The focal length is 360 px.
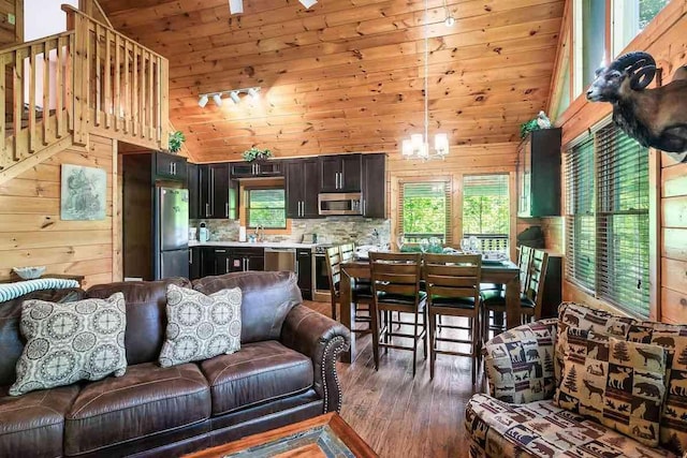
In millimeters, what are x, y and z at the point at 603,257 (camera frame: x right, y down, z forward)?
(2125, 237, 2934)

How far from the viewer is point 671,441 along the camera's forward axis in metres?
1.44

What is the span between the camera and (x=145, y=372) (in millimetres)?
2029

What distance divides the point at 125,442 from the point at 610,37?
4098 millimetres

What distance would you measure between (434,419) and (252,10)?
15.6 feet

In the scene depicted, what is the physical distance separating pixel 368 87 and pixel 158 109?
2.78 m

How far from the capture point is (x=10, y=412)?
1.60m

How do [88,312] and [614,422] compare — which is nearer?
[614,422]

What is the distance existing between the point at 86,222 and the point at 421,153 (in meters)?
3.71

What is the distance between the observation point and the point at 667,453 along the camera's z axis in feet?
4.63

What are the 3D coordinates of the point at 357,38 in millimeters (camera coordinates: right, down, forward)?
(178, -2351, 4422)

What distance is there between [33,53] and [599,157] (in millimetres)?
5112

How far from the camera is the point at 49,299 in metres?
2.08

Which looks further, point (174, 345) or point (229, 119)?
point (229, 119)

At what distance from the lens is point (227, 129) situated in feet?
20.2

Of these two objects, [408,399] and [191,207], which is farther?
[191,207]

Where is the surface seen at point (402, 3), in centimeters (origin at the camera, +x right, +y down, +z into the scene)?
(65, -251, 401)

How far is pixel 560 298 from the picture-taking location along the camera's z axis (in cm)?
402

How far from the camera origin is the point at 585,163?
3.40 m

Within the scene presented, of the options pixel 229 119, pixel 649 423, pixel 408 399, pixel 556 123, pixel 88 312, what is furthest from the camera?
pixel 229 119

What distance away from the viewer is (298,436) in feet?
4.83

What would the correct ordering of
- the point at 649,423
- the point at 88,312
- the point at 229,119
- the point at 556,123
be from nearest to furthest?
the point at 649,423 < the point at 88,312 < the point at 556,123 < the point at 229,119

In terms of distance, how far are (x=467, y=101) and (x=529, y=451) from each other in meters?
4.49
